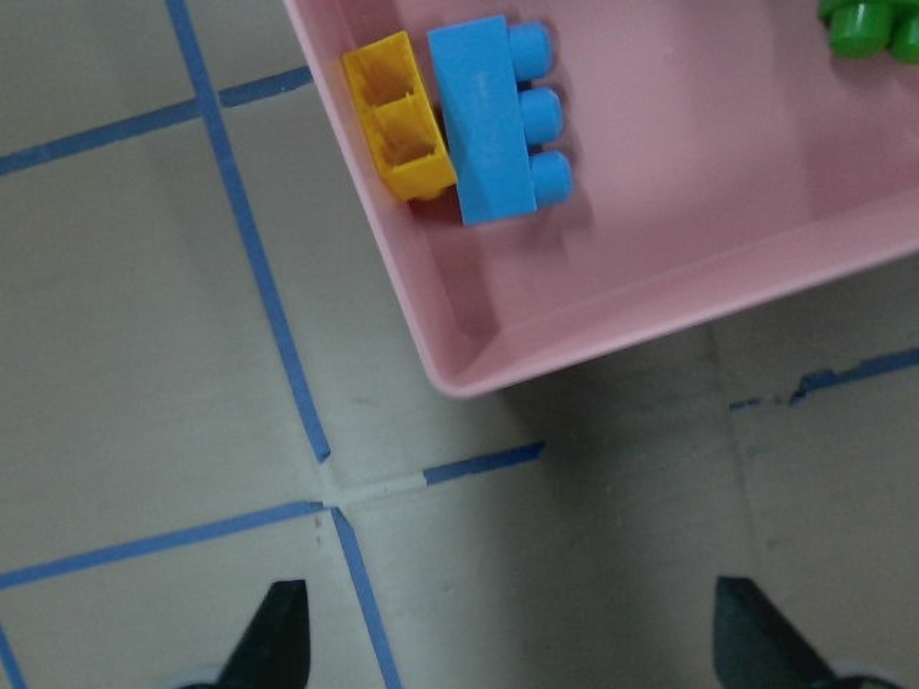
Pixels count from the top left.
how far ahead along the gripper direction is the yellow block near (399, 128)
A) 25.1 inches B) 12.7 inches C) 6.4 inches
C) 6.4 inches

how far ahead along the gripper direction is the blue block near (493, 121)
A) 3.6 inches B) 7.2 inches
B) 7.2 inches

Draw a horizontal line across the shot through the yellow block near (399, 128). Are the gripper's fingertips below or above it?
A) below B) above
A) below

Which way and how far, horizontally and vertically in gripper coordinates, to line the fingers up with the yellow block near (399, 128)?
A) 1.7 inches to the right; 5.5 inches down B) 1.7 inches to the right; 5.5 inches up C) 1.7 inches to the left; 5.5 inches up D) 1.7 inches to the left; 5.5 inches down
C) 1.7 inches to the left; 5.5 inches up

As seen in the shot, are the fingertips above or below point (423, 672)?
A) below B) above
B) above

